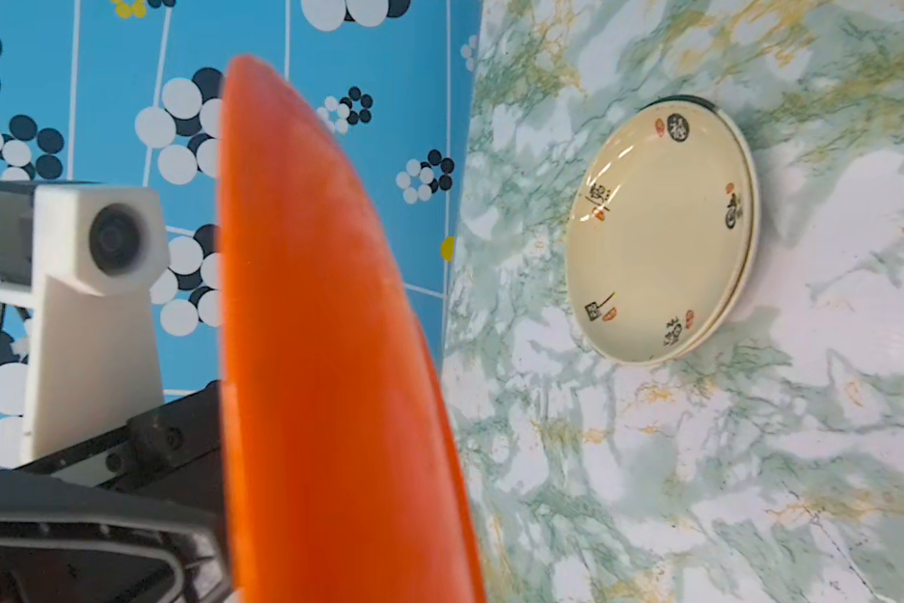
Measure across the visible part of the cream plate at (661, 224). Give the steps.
Actual size ≈ 14.6 cm
Edge pixels: (661, 100), (661, 361)
Size in the image = 361 - 100 = 261 px
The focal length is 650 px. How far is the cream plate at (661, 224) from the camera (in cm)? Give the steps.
Depth = focal length * actual size / size in the image = 650 * 14.6 / 261 = 36.4 cm
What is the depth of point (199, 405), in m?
0.234
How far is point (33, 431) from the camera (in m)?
0.211
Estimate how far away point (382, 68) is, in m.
0.660
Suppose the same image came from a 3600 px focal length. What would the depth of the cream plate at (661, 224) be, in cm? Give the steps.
Depth = focal length * actual size / size in the image = 3600 * 14.6 / 261 = 201.4 cm
